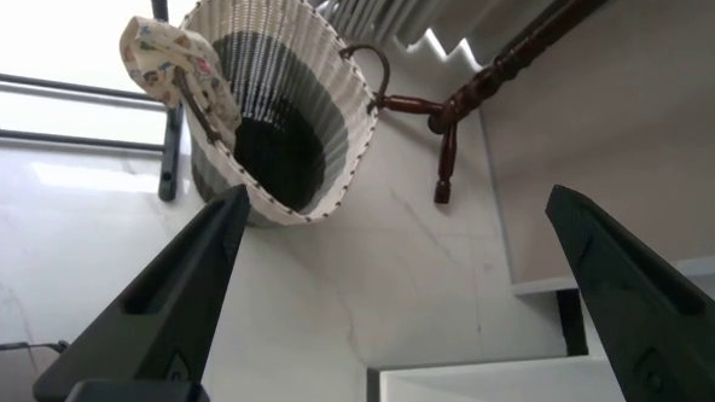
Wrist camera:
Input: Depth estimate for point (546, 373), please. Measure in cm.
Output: 113.4 cm
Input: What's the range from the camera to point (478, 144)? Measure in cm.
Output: 152.6 cm
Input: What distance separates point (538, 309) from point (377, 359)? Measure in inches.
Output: 26.0 in
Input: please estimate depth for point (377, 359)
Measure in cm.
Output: 112.5 cm
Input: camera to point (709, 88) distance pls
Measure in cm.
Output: 93.9 cm
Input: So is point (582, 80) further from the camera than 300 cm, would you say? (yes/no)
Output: no
